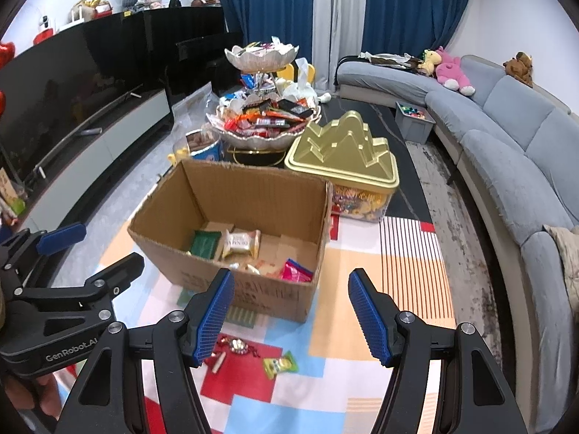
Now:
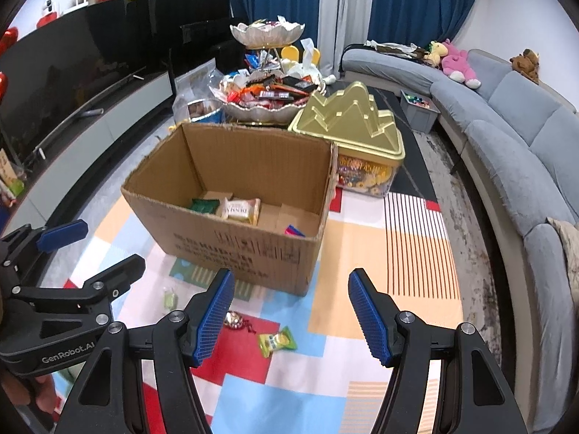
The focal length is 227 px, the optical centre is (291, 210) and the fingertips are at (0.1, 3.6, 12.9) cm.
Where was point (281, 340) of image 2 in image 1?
[284, 364]
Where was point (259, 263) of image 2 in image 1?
[262, 298]
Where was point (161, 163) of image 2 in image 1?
[164, 200]
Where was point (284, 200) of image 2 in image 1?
[284, 231]
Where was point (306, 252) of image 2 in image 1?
[304, 293]
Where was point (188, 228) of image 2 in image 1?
[194, 269]
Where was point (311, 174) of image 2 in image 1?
[308, 209]
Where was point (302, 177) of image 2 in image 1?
[300, 211]
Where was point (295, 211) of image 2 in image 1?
[294, 241]
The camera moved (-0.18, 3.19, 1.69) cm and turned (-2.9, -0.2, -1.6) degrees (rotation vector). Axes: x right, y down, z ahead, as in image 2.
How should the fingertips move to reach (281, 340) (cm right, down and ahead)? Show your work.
Same point in image 1: (284, 364)
Lens distortion: too large to triangulate
Depth: about 23.8 cm
Right of the camera: about -1.2 cm
Down from the camera: about 15.5 cm
From the fingertips = (right, down, depth) - fingertips = (-1.2, 15.5, 23.8) - (0.1, 3.6, 12.9) = (-1.3, 11.9, 10.9) cm
If I closed now, would that point be between the fingertips? no
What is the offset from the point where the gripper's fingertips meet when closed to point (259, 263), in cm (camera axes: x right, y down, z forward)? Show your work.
Same point in image 1: (262, 298)
Lens distortion: too large to triangulate
Depth: about 22.7 cm
Right of the camera = (x - centre x) * depth / focal length = (259 - 291) * 22.7 / 227 = -3.2 cm
Down from the camera = (y - centre y) * depth / focal length = (263 - 210) * 22.7 / 227 = 5.3 cm
From the fingertips = (right, down, depth) - fingertips = (-3.2, 5.3, 22.7) - (0.1, 3.6, 12.9) = (-3.3, 1.7, 9.8) cm
If I closed now, would that point be between the fingertips? no
